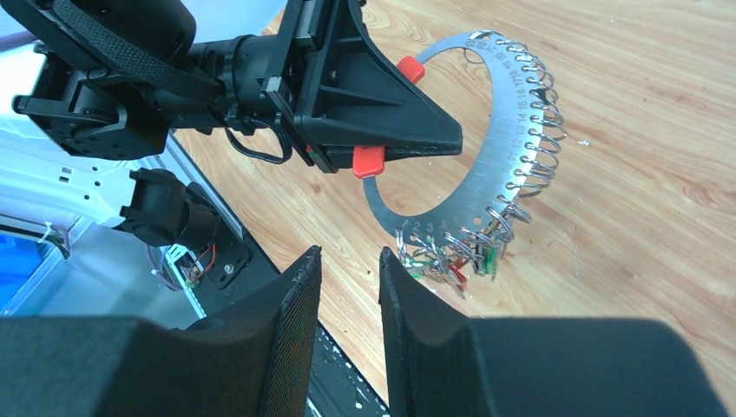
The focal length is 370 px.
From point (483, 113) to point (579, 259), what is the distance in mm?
204

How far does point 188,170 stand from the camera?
25.51 inches

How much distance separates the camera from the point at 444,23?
0.54 meters

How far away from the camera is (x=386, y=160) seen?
0.707 feet

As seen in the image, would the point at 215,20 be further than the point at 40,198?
Yes

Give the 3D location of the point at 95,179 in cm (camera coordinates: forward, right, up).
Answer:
(41.0, -29.9, 3.0)

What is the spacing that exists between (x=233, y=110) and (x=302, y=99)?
5.6cm

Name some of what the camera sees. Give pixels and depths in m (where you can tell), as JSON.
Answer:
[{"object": "keys", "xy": [451, 256], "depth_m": 0.178}, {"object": "keyring", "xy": [512, 95]}]

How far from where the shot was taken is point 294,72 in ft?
0.69

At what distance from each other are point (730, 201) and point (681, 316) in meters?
0.12

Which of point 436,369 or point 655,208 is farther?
point 655,208

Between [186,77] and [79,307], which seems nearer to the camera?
[186,77]

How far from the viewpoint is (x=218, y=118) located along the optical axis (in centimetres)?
24.5

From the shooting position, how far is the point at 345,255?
47.5 centimetres

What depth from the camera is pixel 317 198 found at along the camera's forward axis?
522mm

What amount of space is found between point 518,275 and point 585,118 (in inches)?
7.55

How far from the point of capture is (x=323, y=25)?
0.700 feet

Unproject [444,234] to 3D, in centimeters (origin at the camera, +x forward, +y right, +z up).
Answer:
(17.9, 3.9, -1.4)
